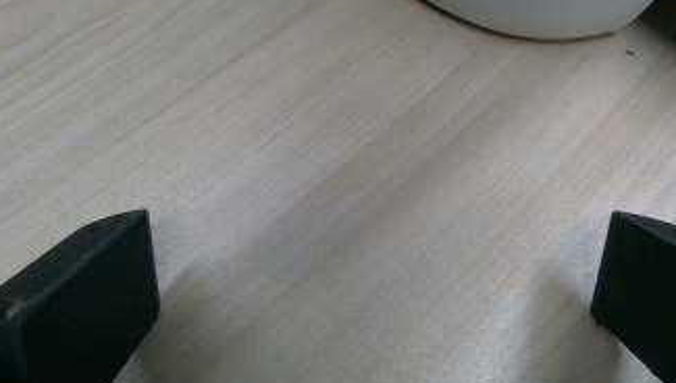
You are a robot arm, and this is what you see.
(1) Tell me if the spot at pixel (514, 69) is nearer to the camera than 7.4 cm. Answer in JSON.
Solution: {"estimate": false}
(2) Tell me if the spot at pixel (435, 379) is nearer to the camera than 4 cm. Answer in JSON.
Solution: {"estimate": false}
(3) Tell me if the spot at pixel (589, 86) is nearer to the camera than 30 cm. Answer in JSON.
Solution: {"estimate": true}
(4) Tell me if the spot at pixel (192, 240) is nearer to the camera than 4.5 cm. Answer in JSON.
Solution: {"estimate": false}
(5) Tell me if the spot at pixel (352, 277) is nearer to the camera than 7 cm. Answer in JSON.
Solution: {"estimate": false}
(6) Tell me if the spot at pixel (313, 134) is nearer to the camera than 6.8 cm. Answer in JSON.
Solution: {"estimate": false}
